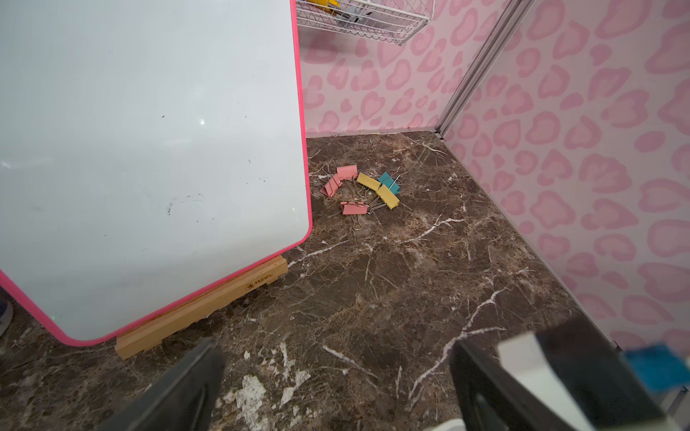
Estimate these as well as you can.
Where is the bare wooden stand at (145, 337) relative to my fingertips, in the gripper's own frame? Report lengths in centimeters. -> left by 19.8, down by 13.0, forward by 10.6
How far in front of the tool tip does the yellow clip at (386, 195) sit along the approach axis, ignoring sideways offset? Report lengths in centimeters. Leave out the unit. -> 41.3
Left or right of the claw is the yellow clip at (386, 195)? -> right
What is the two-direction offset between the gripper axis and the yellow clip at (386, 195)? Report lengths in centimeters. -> right by 10.5, down by 11.0
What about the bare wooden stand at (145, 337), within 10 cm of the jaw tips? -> no
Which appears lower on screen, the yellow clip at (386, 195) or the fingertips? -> the fingertips
